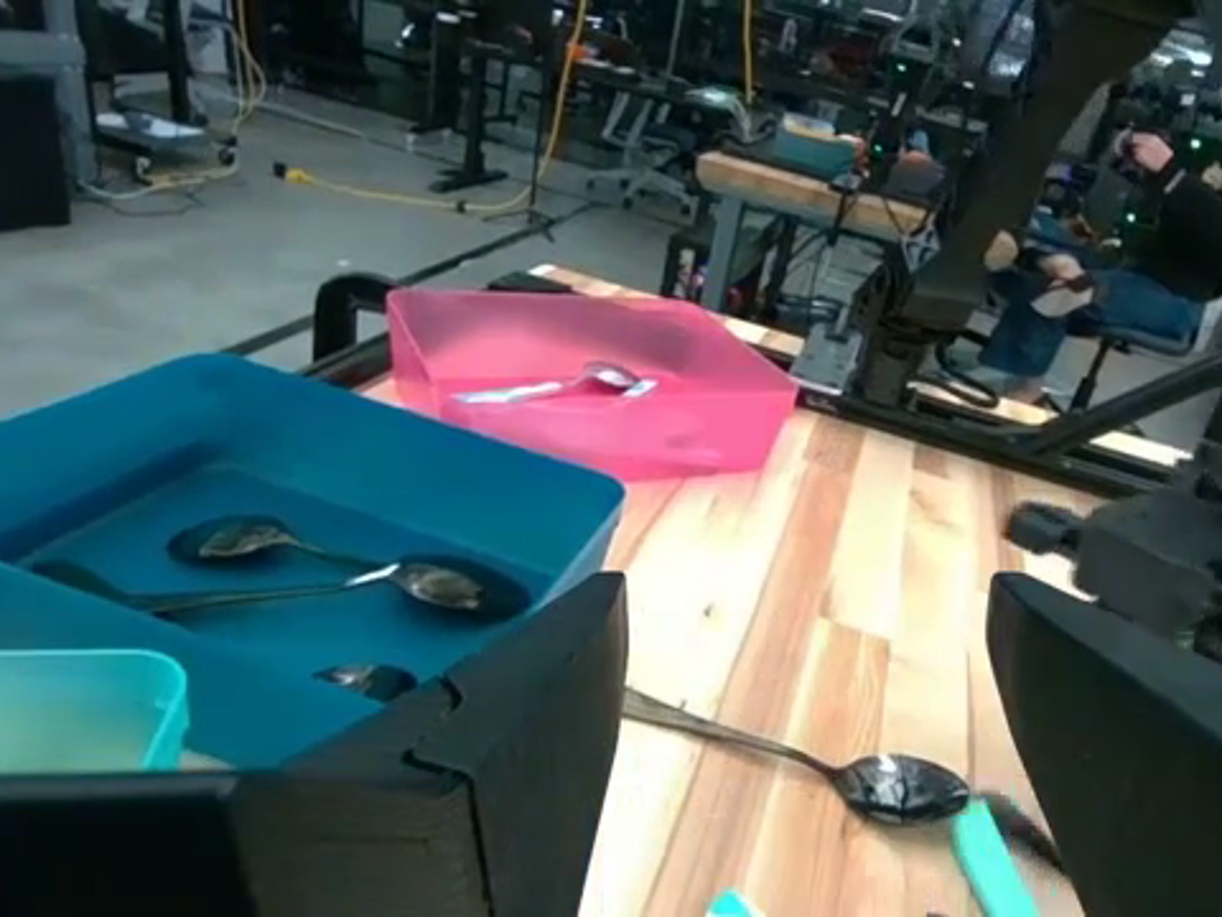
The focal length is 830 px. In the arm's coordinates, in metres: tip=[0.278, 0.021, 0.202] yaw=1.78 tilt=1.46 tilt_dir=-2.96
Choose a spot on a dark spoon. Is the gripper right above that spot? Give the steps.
Dark spoon: at (897, 788)
Spot straight below the gripper: below the picture
Offset right in the picture ≈ 0.108 m
Offset up in the picture ≈ 0.167 m
Picture right, in the arm's axes = (cos(yaw), sin(yaw)) = (cos(1.78), sin(1.78)) = (-0.208, 0.978)
Picture up, in the arm's axes = (-sin(yaw), cos(yaw)) = (-0.978, -0.208)
Move = offset right × picture right + offset up × picture up = 0.108 × (-0.208, 0.978) + 0.167 × (-0.978, -0.208) = (-0.186, 0.071) m
Target = tip + move = (0.278, 0.021) + (-0.186, 0.071) = (0.092, 0.092) m
Distance to move = √((-0.186)² + 0.071²) = 0.199 m
Lined up (within 0.02 m)? 0.199 ≥ 0.02, so no
